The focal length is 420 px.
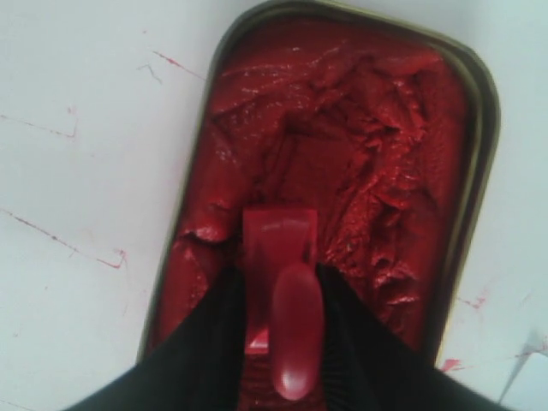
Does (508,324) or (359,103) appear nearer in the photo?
(359,103)

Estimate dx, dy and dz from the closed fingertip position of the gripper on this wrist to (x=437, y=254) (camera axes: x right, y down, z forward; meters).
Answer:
(0.045, -0.012, 0.002)

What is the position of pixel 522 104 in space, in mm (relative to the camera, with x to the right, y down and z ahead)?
(79, -26, 135)

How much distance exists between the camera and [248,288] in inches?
4.25

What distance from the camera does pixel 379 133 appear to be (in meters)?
0.118

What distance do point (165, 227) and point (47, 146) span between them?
4.0cm

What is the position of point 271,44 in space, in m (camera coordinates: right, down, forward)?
(0.000, -0.038, 0.113)

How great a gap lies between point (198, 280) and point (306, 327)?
0.035m

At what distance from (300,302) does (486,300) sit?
8.0 centimetres

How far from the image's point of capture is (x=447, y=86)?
0.119 m

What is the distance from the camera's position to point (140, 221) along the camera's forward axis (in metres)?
0.125

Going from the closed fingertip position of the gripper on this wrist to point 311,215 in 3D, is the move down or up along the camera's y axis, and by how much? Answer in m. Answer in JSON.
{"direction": "up", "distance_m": 0.024}

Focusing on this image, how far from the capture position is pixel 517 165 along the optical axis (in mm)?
137

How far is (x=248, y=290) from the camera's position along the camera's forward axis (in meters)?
0.108

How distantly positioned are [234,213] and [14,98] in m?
0.070

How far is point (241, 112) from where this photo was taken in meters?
0.114

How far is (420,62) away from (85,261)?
0.368ft

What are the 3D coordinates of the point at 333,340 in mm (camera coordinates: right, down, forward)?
(13, 33, 90)

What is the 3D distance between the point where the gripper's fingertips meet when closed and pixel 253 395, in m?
0.029

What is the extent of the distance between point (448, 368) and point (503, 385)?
2.0 cm

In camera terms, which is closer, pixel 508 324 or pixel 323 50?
pixel 323 50

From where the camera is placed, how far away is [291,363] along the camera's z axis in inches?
3.57

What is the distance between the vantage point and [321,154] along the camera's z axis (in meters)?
0.117

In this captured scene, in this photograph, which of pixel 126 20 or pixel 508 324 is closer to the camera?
pixel 126 20

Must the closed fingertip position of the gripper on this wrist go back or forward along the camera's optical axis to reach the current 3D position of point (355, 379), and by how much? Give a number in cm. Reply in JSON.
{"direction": "back", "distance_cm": 5.1}
